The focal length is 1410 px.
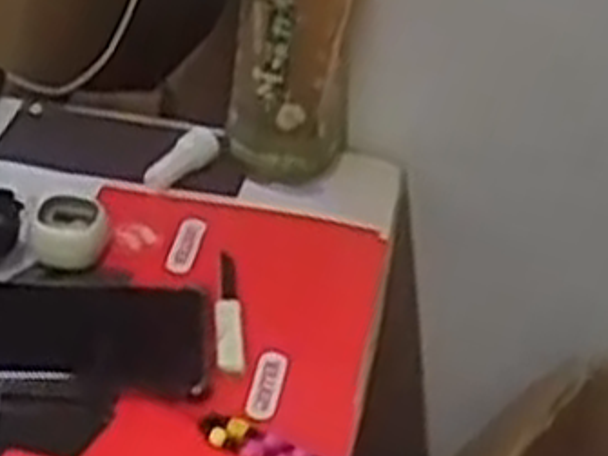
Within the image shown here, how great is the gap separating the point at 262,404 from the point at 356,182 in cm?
21.6

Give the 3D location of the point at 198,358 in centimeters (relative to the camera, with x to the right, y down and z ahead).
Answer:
(-4.9, 6.1, 65.7)

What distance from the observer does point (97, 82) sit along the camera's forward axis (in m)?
1.104

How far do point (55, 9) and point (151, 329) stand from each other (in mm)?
406

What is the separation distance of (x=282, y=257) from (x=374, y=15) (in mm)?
145

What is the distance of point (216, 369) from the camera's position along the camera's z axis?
654 millimetres

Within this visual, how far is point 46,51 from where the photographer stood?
1.029 meters

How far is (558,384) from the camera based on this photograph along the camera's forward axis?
0.882 metres

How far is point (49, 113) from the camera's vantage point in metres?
0.843

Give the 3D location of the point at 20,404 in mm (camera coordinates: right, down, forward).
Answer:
(-129, 80, 638)

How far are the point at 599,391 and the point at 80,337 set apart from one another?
12.62 inches

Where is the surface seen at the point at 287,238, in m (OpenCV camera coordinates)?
(-0.009, 0.006, 0.773)

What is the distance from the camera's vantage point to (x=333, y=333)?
0.762 metres

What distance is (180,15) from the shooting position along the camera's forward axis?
1.064 m

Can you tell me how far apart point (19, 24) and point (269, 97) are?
0.316m

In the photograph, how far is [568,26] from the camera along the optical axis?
0.715 meters

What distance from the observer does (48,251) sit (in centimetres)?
70.8

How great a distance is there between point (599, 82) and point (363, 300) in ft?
0.565
